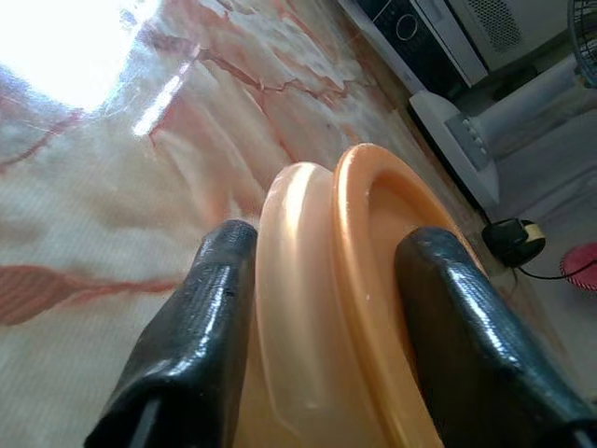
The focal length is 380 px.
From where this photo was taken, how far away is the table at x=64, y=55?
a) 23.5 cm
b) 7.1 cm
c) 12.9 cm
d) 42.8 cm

c

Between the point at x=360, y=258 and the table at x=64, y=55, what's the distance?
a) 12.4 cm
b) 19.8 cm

a

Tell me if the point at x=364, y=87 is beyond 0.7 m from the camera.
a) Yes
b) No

b

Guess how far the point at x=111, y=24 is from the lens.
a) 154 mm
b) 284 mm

a

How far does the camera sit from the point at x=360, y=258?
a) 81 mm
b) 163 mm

a

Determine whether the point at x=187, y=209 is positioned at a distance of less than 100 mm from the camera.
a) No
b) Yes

a

